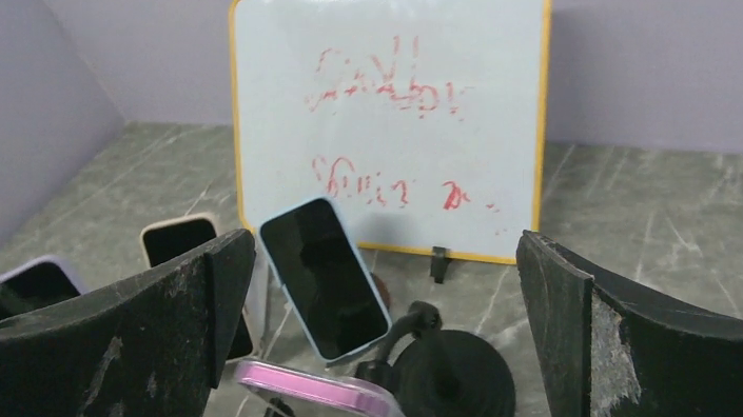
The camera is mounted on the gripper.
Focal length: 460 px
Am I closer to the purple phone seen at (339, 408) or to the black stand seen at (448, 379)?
purple phone
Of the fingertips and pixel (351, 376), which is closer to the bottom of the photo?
pixel (351, 376)
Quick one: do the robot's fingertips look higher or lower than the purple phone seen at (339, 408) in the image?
higher
